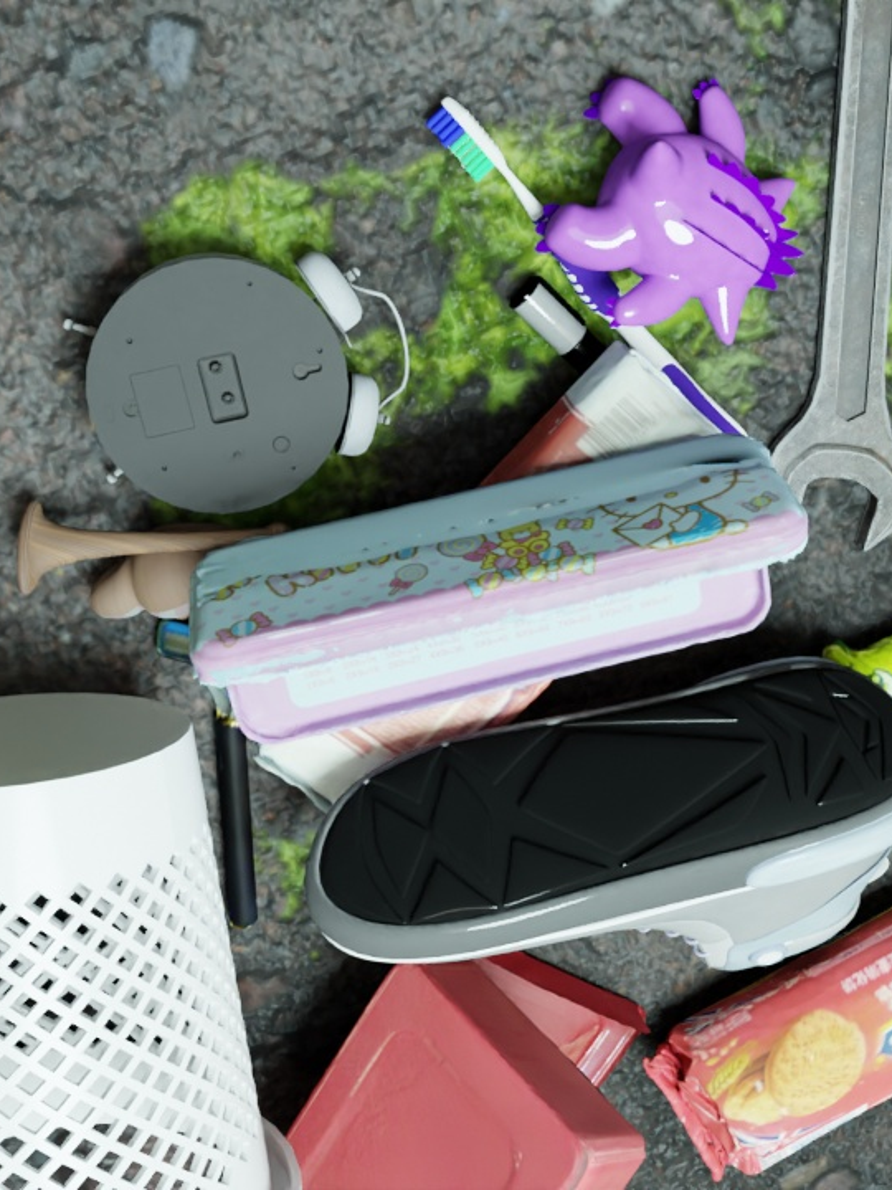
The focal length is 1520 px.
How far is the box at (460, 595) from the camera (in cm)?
54.1
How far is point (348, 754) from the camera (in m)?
0.593
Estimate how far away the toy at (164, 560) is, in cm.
58.6
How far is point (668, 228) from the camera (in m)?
0.545
